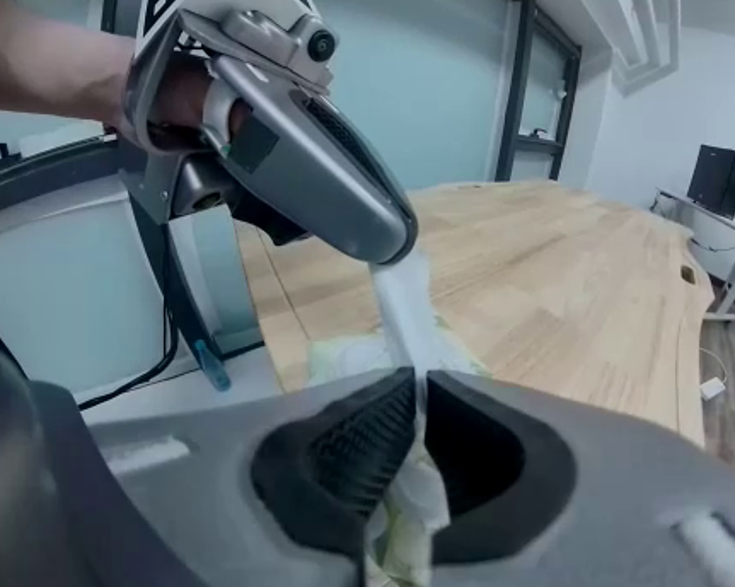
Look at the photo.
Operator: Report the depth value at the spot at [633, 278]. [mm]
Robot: Its depth is about 307 millimetres.
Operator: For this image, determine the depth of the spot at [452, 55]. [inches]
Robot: Roughly 32.6 inches.
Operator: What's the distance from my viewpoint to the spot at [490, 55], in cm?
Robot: The depth is 89.1 centimetres.
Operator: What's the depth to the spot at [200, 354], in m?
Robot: 0.917 metres from the camera.
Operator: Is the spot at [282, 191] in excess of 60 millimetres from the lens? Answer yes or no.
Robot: yes
